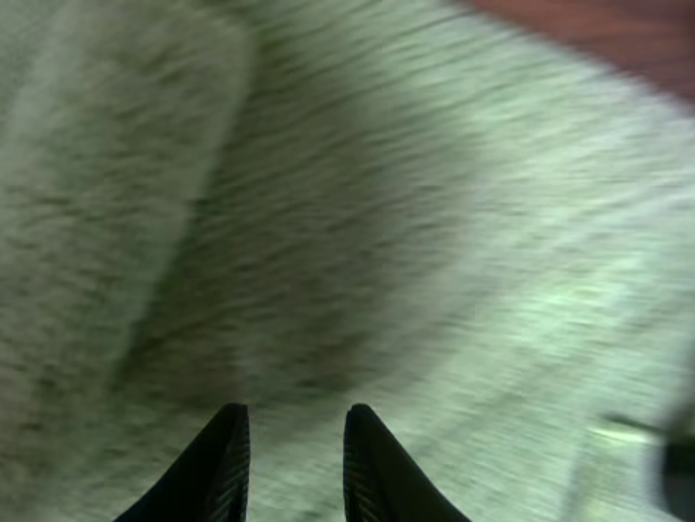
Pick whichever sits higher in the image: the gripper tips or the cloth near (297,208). In the image, the cloth near (297,208) appears higher than the gripper tips.
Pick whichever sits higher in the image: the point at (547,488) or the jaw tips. The jaw tips are higher in the image.
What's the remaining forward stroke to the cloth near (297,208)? 1.2 in along the approach axis.
